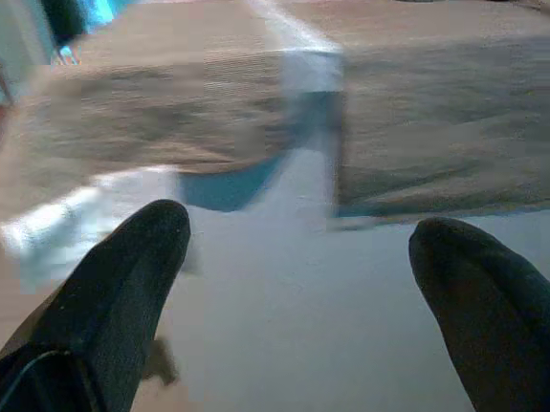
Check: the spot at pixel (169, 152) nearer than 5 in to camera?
No
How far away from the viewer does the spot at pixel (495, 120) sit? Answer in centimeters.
34.9 cm
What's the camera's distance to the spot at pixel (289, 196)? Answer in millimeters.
388 mm
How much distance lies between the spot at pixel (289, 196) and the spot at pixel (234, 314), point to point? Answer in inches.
7.4 in
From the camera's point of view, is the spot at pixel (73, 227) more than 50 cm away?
No
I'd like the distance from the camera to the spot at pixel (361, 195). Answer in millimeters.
368 mm
